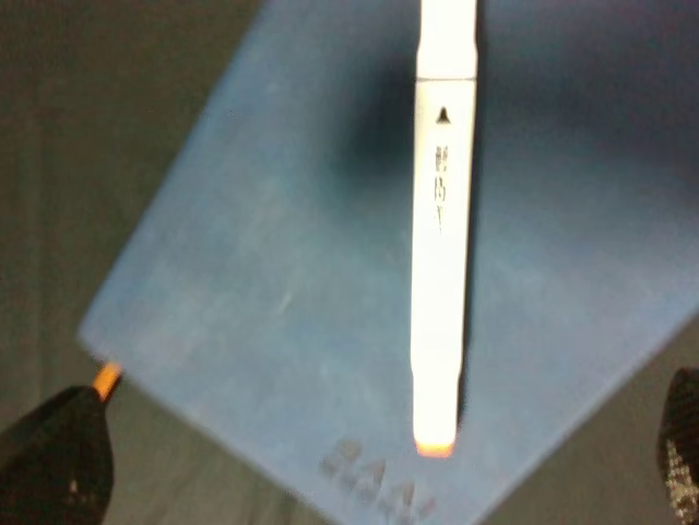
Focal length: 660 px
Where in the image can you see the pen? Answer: (442, 252)
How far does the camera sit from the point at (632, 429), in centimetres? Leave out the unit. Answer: 18.0
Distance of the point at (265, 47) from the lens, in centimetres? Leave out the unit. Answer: 18.8
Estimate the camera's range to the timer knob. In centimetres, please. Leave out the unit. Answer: not in view
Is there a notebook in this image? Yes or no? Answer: yes
